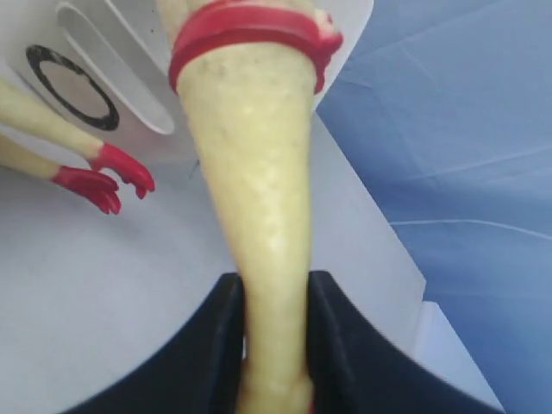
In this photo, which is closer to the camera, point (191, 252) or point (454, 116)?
point (191, 252)

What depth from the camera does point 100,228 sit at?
316 mm

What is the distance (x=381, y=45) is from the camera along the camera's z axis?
0.56 m

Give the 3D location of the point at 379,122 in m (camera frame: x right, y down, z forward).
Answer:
(0.160, -0.102, 0.654)

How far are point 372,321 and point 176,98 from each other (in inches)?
18.42

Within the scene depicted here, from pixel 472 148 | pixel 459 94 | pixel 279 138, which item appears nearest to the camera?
pixel 279 138

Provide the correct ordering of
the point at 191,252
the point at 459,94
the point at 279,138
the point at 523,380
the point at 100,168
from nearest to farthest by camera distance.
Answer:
the point at 279,138 < the point at 100,168 < the point at 191,252 < the point at 459,94 < the point at 523,380

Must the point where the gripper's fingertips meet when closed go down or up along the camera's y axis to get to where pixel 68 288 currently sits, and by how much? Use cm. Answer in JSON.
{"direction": "down", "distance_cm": 3.7}

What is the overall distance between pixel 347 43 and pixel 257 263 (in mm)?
283

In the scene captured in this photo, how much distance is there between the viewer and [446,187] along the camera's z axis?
686 mm

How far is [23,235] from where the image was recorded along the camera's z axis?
0.28m

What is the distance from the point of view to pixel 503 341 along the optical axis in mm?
852

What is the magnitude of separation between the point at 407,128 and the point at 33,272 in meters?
0.53

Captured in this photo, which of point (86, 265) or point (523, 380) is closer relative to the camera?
point (86, 265)

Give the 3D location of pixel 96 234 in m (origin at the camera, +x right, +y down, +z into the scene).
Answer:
(-0.131, 0.034, 0.314)

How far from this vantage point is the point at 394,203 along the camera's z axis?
0.77 m

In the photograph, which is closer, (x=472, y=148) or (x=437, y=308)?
(x=472, y=148)

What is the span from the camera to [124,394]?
64 mm

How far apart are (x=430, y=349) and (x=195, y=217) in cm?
47.9

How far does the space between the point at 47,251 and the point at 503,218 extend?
64.4 cm

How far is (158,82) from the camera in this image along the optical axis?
8.06 inches

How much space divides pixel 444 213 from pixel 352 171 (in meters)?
0.24

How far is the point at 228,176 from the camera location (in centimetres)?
11.2

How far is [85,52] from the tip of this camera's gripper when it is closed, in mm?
176

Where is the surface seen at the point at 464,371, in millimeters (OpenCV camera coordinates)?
(332, 320, 751)

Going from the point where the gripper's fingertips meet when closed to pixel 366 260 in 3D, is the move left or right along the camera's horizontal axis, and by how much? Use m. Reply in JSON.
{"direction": "right", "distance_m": 0.128}

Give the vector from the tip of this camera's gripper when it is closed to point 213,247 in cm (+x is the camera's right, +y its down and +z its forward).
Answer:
(-5.6, 2.2, 27.2)
